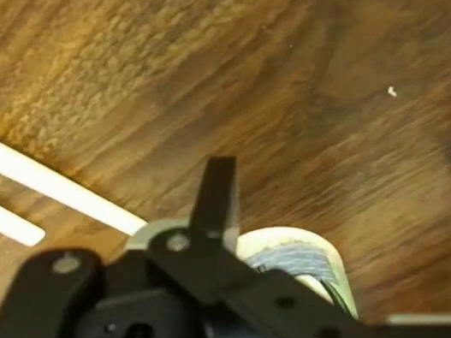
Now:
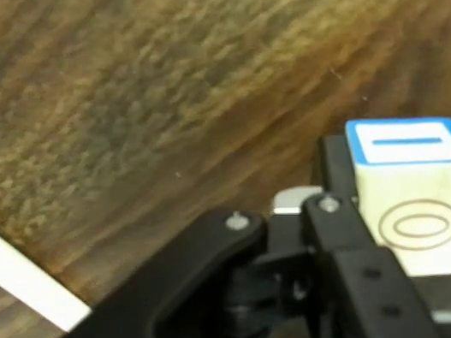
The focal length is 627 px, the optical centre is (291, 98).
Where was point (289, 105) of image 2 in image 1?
[233, 54]
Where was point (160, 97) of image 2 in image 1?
[131, 54]
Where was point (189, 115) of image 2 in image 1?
[155, 64]
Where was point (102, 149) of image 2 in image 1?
[92, 91]
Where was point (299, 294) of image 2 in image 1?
on the gripper
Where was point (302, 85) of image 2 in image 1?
[241, 39]
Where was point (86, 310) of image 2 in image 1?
[98, 199]
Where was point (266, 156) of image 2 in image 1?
[219, 90]
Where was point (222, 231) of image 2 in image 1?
on the gripper
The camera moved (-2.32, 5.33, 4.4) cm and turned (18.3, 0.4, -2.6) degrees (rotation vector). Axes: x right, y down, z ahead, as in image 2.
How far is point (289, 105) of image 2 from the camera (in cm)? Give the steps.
In image 1: (233, 54)
Lens distortion: small
Corrected for the turn = (233, 54) rotated by (-18.3, -0.4, 2.6) degrees = (224, 255)
Shift in y = 255 - 105 = 150 px
Pixels from centre = 255 - 98 = 157 px
Depth = (focal length * move down - pixels from centre * move ahead) / shift = (627 * 5.33 - 157 * 4.4) / 150 = (3341.91 - 690.8) / 150 = 2651.11 / 150 = 17.7 cm
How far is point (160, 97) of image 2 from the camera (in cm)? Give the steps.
In image 1: (131, 54)
Lens distortion: small
Corrected for the turn = (131, 54) rotated by (-18.3, -0.4, 2.6) degrees = (119, 250)
Shift in y = 250 - 97 = 153 px
Pixels from centre = 250 - 98 = 152 px
Depth = (focal length * move down - pixels from centre * move ahead) / shift = (627 * 5.33 - 152 * 4.4) / 153 = (3341.91 - 668.8) / 153 = 2673.11 / 153 = 17.5 cm
